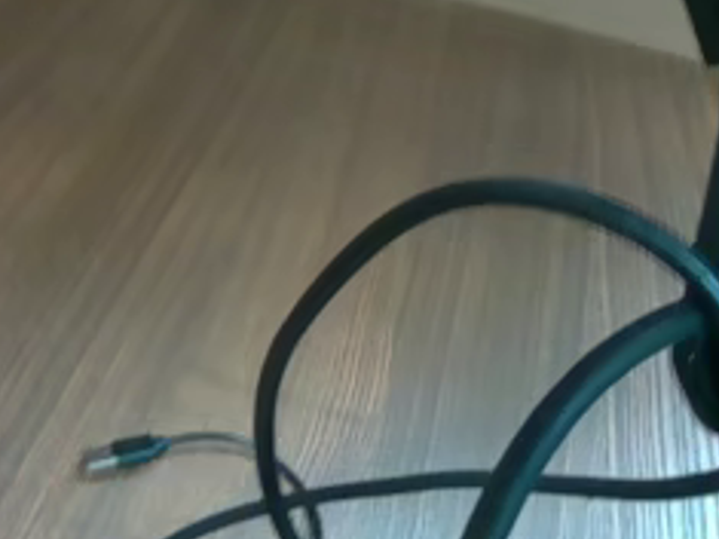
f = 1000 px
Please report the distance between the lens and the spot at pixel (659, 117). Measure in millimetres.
It's about 773mm away.
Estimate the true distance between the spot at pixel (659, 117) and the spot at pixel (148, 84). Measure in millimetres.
Estimated: 387mm.
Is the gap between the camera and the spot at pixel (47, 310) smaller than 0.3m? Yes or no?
no
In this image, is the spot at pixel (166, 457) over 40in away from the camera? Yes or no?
no
